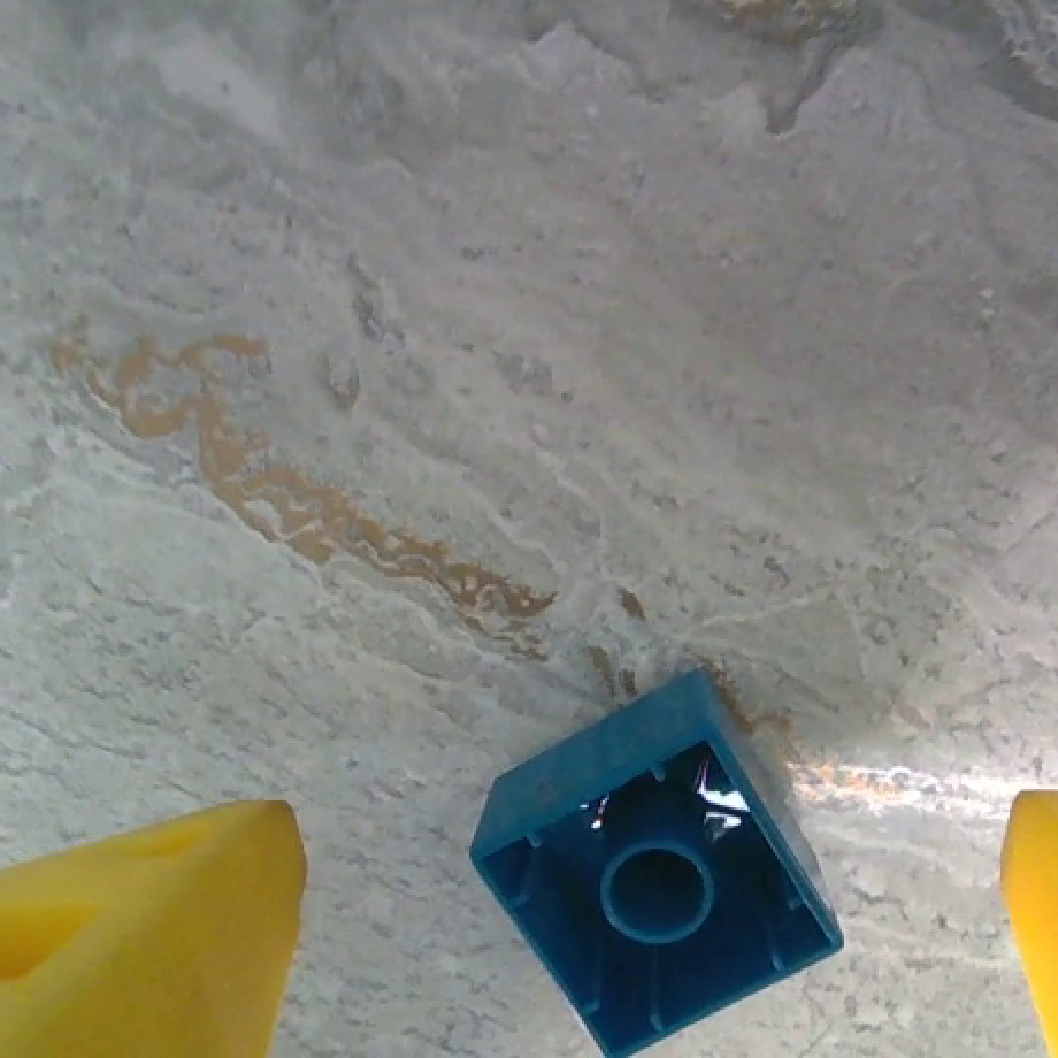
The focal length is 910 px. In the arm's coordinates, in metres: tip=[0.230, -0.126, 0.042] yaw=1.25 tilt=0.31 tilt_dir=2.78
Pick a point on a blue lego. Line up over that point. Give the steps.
Blue lego: at (640, 849)
Going straight down, the gripper lands at: (645, 791)
Error right in the image ~ 0.000 m
Error up in the image ~ -0.005 m
Image right, in the arm's axes = (cos(yaw), sin(yaw)) = (cos(1.25), sin(1.25)) = (0.315, 0.949)
Image up, in the arm's axes = (-sin(yaw), cos(yaw)) = (-0.949, 0.315)
Move = error right * image right + error up * image up = 0.000 * (0.315, 0.949) + (-0.005) * (-0.949, 0.315) = (0.005, -0.002) m
Goal = tip + move = (0.230, -0.126) + (0.005, -0.002) = (0.235, -0.128) m
Distance to move = sqrt(0.005**2 + (-0.002)**2) = 0.005 m
Lined up before moving (within 0.02 m)? 0.005 < 0.02, so yes
